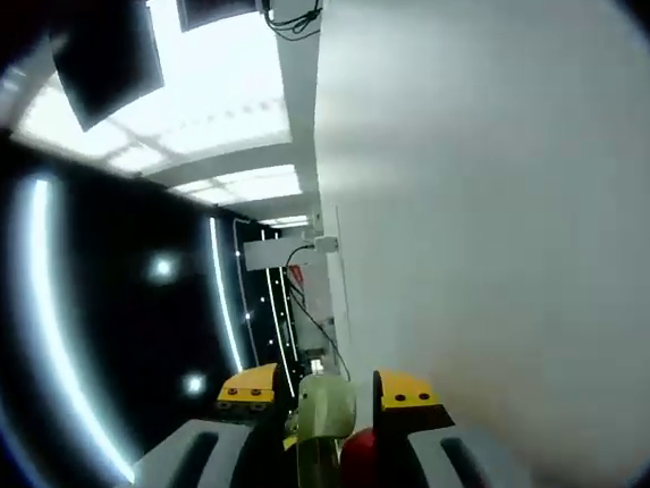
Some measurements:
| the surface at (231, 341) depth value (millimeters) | 3978 |
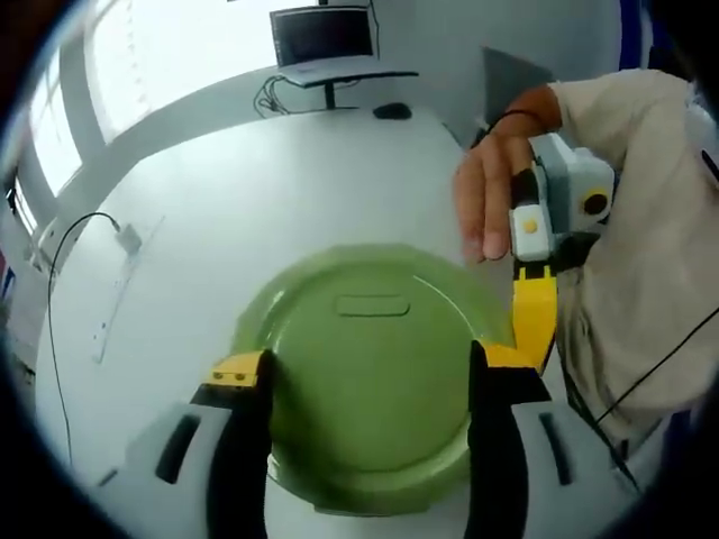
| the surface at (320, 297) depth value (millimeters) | 130 |
